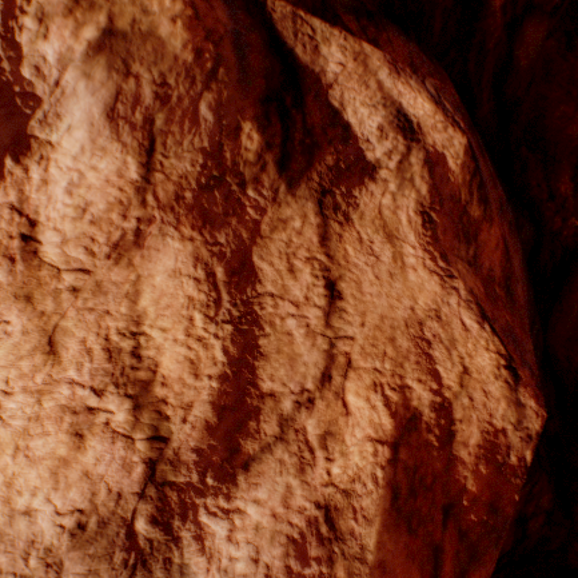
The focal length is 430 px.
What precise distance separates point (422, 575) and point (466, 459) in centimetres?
64

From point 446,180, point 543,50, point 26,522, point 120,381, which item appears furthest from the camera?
point 543,50

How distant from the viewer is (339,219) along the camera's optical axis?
2558 mm

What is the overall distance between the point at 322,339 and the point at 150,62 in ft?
5.20

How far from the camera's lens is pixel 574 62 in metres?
4.90

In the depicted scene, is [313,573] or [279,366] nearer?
[313,573]

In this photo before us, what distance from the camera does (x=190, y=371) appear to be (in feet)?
6.19

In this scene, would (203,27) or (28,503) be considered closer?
(28,503)

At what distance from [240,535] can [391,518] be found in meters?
0.69

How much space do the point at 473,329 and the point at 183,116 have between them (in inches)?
77.5

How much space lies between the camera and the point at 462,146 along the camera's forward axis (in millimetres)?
3102

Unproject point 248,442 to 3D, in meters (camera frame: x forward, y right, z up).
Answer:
(1.77, -0.16, -0.66)

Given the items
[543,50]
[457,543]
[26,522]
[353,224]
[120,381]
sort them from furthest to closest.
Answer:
[543,50] > [353,224] > [457,543] > [120,381] > [26,522]

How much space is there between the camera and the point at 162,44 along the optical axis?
2.35 meters

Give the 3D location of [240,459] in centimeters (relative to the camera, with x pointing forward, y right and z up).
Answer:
(172, -19, -71)

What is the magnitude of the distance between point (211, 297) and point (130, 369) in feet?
1.58

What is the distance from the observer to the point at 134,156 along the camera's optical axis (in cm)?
226

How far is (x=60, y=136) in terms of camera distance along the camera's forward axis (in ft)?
7.23

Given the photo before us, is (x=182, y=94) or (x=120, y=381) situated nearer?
(x=120, y=381)

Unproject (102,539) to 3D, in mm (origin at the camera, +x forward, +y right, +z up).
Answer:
(1469, -642, -875)

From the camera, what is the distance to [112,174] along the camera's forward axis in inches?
86.5

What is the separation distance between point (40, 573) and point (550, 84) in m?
5.99

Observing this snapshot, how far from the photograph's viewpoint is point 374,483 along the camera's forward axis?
1.81 meters
